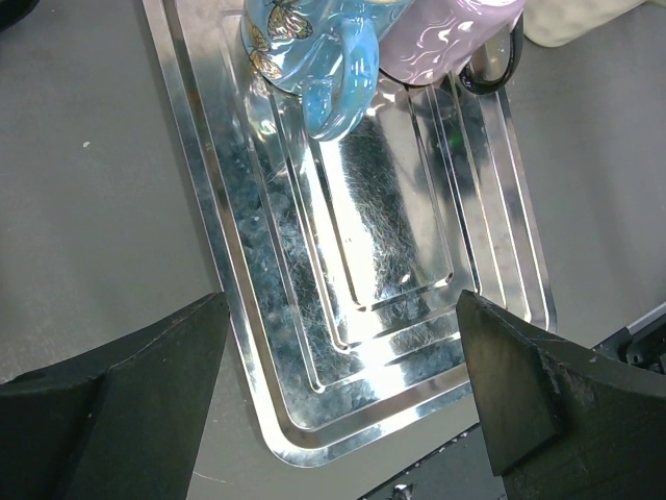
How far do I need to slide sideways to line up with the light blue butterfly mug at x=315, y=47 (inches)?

Left by 0.6 inches

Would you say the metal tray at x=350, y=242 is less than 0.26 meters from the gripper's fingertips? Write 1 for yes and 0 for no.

1

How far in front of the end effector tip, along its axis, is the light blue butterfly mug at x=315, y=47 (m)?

0.146 meters

